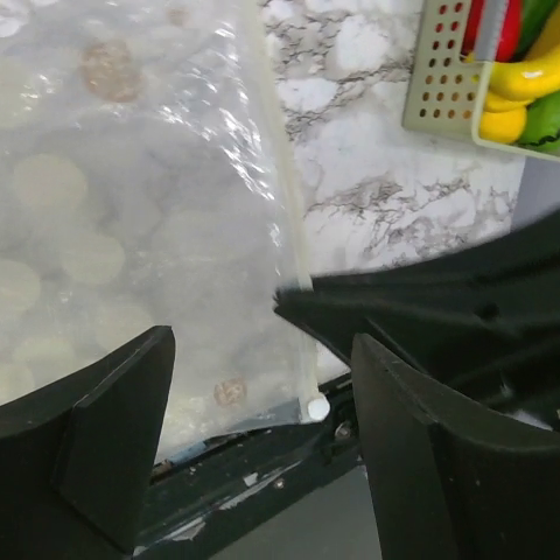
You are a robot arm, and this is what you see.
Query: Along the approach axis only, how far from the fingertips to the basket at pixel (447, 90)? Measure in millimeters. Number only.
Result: 315
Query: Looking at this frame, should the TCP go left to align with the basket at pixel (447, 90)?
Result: No.
